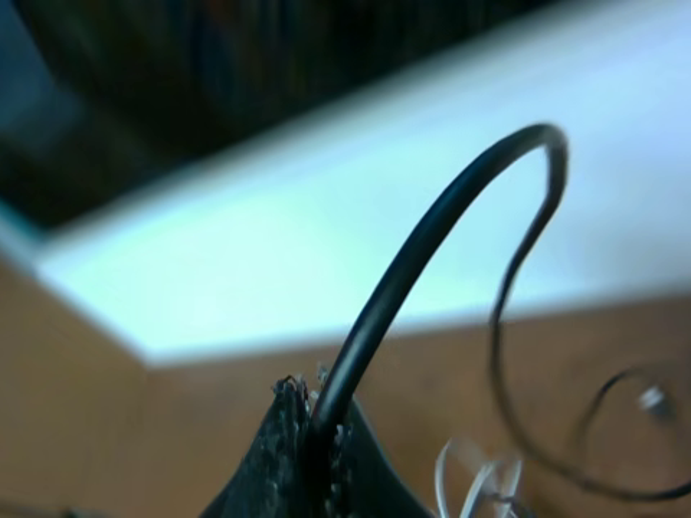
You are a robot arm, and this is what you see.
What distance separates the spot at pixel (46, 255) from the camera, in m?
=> about 0.900 m
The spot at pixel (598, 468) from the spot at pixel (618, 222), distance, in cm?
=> about 27.7 cm
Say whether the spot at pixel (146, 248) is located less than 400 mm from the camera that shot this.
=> no
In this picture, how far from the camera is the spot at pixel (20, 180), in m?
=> about 0.795 m
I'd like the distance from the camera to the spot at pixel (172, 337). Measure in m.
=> about 1.062 m
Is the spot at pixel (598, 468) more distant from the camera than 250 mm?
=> yes
